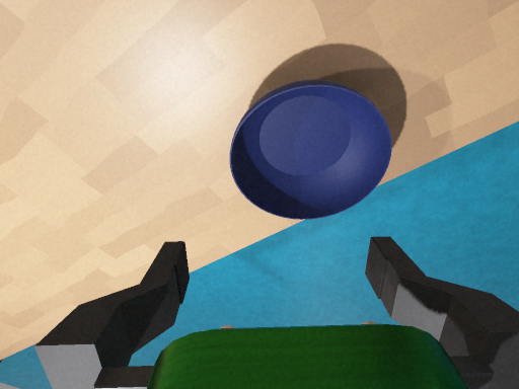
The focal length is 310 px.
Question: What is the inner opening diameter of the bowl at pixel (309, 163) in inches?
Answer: 6.5

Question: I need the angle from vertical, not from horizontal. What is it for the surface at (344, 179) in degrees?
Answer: 41

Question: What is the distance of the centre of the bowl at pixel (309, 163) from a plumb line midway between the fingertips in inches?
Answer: 3.5

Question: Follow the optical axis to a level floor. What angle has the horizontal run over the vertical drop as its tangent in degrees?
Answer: 41

